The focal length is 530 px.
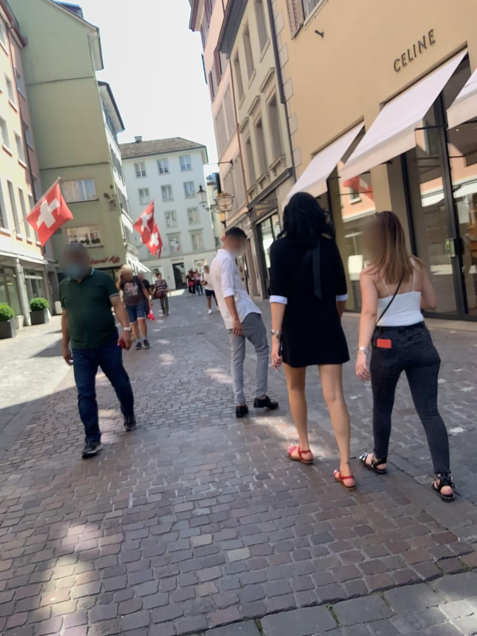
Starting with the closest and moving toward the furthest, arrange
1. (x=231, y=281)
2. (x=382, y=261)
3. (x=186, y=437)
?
(x=382, y=261)
(x=186, y=437)
(x=231, y=281)

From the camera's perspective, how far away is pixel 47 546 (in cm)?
277

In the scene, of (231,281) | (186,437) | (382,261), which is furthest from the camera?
(231,281)

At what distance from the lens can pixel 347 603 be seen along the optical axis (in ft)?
6.65

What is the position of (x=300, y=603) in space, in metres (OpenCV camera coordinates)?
(0.23, 1.10, 2.04)

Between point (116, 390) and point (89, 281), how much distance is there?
3.19ft

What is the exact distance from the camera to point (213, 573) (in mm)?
2301

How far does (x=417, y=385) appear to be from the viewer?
288 cm

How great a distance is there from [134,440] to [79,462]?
52cm

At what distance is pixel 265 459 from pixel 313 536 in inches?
43.7

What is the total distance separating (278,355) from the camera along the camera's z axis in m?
3.09

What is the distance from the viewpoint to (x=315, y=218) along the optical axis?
3061mm

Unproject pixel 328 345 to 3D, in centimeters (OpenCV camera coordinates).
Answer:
(52, 17, 311)

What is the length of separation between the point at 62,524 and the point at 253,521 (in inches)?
43.6

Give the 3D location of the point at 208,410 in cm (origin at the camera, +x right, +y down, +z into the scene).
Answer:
(-29, 88, 498)

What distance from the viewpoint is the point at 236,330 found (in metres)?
4.84

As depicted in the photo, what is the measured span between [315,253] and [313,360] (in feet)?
2.04

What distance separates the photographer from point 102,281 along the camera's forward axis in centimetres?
439

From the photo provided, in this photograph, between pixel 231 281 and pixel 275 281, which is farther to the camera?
pixel 231 281

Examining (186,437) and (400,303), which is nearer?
(400,303)

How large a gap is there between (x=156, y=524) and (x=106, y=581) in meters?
0.51

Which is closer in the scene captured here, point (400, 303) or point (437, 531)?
point (437, 531)

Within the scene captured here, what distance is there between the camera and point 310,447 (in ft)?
12.3
